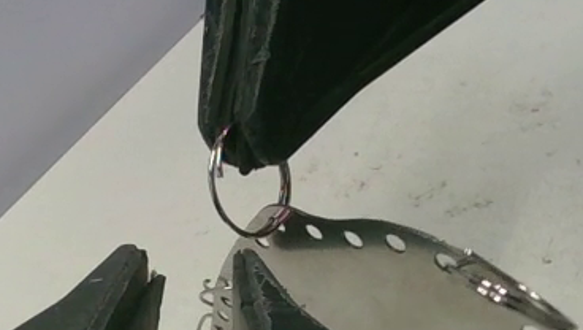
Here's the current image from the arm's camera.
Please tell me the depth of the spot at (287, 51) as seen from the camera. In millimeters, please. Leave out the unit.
132
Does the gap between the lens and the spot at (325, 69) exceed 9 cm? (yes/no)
yes
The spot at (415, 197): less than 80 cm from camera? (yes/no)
yes
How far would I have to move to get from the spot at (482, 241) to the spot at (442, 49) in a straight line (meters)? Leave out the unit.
0.254
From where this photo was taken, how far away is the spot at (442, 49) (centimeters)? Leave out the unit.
63.2
